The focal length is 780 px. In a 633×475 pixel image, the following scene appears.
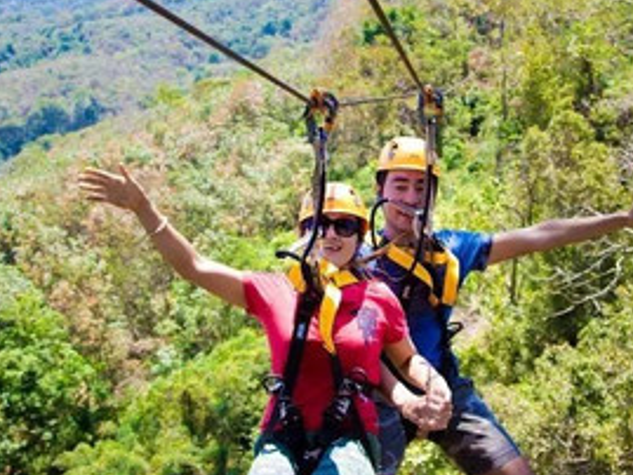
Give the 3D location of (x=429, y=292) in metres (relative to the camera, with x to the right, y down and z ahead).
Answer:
(0.64, 0.31, 4.34)

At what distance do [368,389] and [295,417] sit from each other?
37 centimetres

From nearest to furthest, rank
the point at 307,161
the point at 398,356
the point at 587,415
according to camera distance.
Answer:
the point at 398,356, the point at 587,415, the point at 307,161

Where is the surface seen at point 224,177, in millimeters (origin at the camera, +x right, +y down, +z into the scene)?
(-4261, -2849, 37327)

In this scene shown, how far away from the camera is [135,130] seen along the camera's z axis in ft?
210

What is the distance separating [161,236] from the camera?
3.71 meters

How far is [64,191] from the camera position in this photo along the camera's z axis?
4350cm

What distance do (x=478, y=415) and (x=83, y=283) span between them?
28605 millimetres

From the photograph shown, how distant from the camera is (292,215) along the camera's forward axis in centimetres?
3234

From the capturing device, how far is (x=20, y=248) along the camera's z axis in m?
36.5

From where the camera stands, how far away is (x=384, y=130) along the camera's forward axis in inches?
1340

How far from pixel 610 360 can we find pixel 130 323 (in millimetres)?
24190

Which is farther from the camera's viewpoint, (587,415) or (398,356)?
(587,415)

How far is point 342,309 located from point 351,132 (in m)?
33.0

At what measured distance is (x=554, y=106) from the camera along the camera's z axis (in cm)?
1702

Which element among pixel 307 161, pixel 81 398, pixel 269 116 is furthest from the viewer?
pixel 269 116

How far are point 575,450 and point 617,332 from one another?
1.77 metres

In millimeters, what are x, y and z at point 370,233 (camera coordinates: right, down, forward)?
(319, -21, 4491)

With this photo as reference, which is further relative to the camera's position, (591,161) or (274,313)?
(591,161)

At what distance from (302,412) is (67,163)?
177 feet

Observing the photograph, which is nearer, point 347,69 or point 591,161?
point 591,161

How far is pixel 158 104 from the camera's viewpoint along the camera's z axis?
223 ft

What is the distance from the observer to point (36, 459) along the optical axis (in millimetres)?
24540
